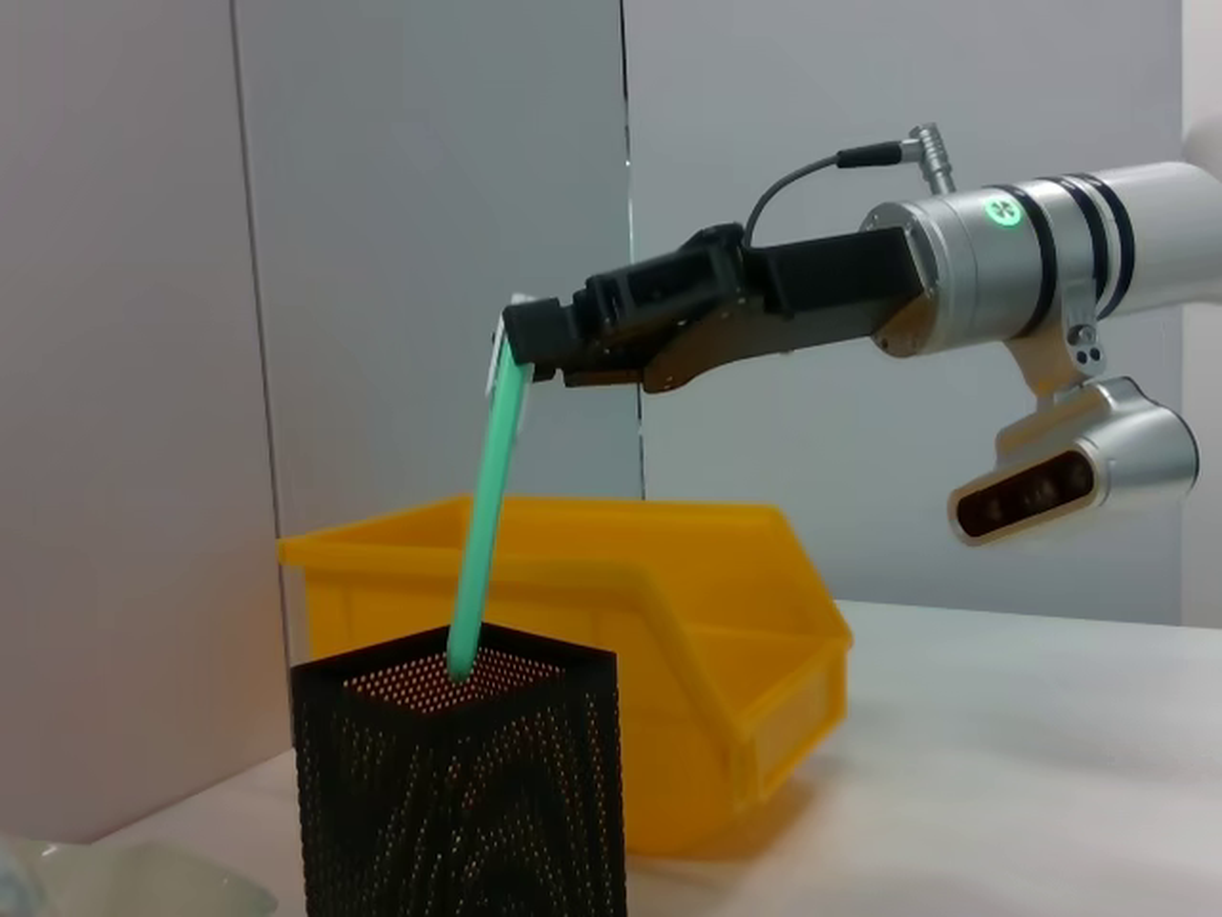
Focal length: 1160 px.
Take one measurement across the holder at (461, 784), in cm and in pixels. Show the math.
Actual span: about 9.7 cm
Edge pixels: (298, 779), (621, 768)
Span in pixels = sqrt((621 - 298)^2 + (779 - 768)^2) = 323 px
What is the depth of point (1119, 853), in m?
0.448
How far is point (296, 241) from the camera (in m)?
0.604
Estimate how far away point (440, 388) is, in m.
0.711
